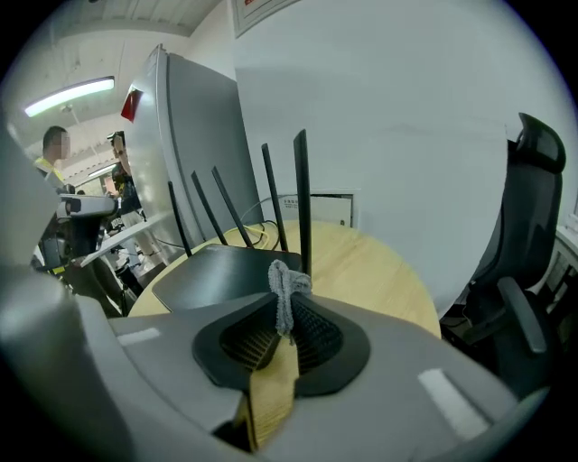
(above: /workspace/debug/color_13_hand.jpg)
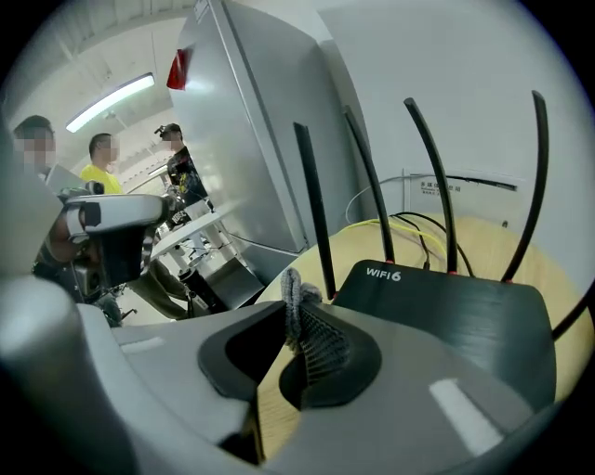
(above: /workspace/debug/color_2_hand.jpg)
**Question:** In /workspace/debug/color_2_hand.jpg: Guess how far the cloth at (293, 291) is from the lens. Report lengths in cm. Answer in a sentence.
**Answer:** It's 10.5 cm away.

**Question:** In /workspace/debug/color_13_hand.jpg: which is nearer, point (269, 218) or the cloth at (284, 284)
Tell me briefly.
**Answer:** The cloth at (284, 284).

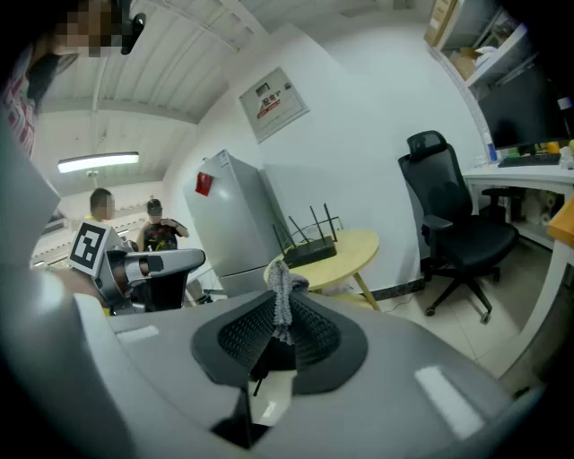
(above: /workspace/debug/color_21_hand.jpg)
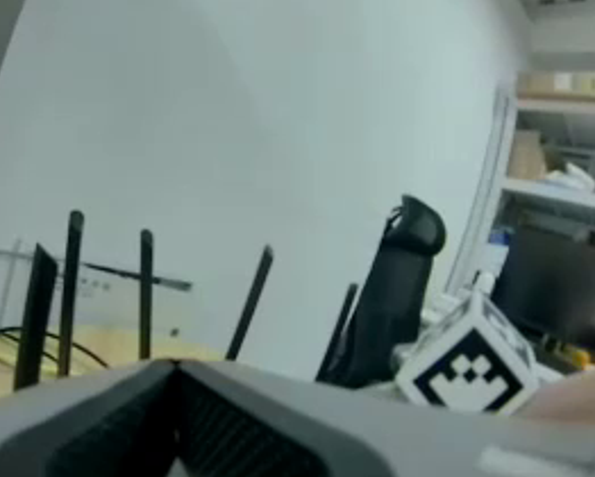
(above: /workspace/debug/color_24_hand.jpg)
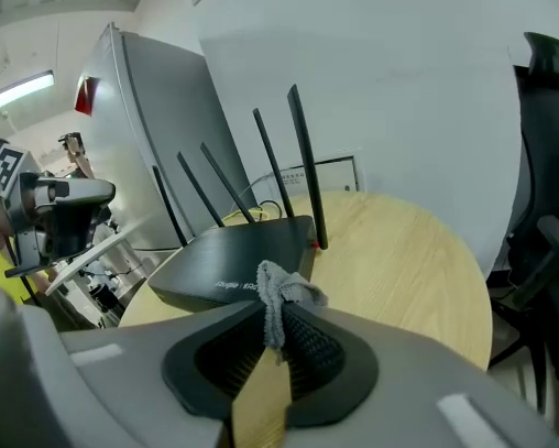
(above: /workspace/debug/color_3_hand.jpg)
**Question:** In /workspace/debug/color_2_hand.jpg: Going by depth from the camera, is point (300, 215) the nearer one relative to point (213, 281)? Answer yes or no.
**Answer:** Yes.

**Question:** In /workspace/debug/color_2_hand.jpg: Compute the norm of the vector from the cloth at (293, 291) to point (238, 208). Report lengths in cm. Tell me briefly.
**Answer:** Roughly 40.7 cm in a straight line.

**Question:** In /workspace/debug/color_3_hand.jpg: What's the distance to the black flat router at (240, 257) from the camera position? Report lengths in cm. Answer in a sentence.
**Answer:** I'd say 21.0 cm.

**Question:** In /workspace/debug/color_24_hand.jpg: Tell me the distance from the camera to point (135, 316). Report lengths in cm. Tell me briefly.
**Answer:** 50.7 cm from the camera.

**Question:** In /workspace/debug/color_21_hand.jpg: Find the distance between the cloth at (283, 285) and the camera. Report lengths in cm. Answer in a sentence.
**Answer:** It's 10.3 cm away.

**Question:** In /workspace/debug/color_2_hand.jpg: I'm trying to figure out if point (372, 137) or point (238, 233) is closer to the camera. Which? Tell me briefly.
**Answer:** Point (372, 137), I think.

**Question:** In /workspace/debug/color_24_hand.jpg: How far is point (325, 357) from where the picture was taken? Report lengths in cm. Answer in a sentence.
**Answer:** That's 36.7 cm.

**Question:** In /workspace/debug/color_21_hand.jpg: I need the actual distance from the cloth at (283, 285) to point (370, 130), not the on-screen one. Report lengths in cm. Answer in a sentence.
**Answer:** I'd say 100.3 cm.

